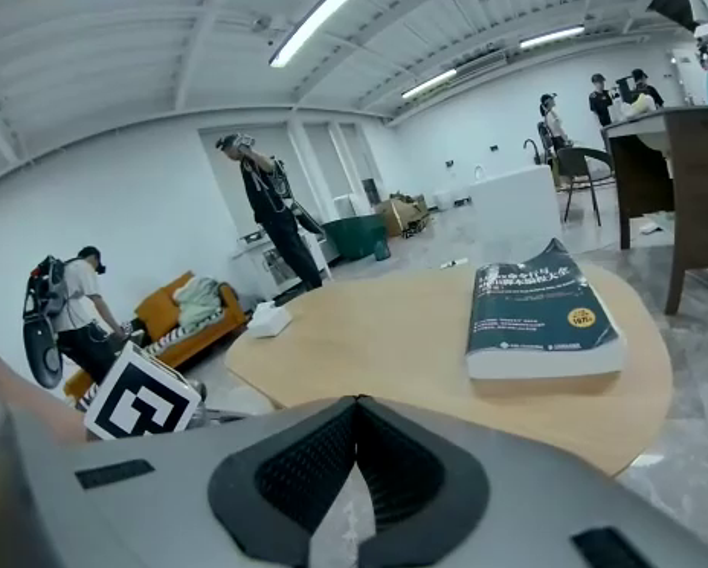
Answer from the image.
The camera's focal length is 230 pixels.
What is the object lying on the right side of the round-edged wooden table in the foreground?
A thick book.
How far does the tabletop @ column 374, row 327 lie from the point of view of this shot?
0.48 meters.
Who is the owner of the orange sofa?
The photo cannot tell.
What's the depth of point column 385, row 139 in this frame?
4.93 meters.
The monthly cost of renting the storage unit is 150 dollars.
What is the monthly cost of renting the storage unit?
The monthly cost of renting the storage unit is 150 dollars.
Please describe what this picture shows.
The picture shows a wide-angle view from a gripper in a large white room, with furniture in view and several people wearing dark caps in the background.
